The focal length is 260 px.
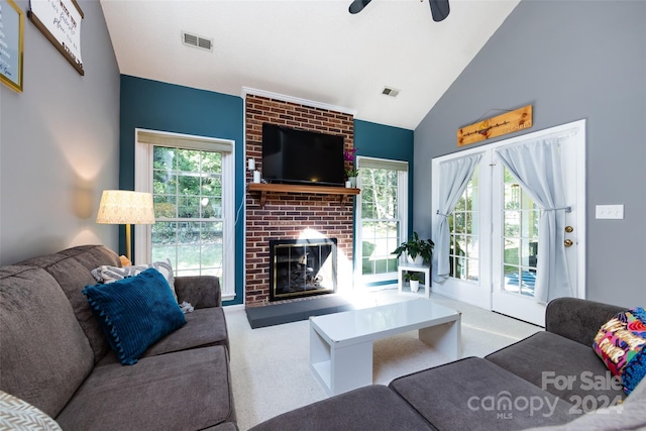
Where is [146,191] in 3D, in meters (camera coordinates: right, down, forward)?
(-1.94, -0.27, 2.83)

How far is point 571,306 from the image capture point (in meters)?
1.53

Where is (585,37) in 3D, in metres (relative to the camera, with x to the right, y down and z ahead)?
(2.44, -1.65, 2.38)

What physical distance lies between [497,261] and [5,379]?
3.81m

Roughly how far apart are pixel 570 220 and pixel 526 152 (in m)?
0.81

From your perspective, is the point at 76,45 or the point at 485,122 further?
the point at 485,122

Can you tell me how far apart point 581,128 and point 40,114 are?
407 centimetres

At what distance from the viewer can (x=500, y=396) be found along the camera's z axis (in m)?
0.99

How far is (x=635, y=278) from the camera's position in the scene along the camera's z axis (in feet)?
6.91

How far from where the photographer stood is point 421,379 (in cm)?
110

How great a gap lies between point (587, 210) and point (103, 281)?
149 inches

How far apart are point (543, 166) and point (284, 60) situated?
296cm

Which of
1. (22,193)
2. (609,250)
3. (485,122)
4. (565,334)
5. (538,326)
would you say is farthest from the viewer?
(485,122)

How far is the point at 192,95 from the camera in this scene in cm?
295

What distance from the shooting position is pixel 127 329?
1.22 meters

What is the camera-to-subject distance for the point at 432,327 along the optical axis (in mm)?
2201

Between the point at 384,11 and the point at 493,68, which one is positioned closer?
the point at 384,11

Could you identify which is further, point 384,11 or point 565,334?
point 384,11

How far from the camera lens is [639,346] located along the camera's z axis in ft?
3.49

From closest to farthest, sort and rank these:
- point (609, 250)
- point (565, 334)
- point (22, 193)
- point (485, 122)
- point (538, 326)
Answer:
point (22, 193), point (565, 334), point (609, 250), point (538, 326), point (485, 122)

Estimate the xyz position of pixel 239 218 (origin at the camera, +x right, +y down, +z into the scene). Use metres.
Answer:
(-1.02, 0.04, 3.14)

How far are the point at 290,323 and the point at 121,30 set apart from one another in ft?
10.6

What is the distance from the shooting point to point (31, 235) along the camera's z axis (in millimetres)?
1324
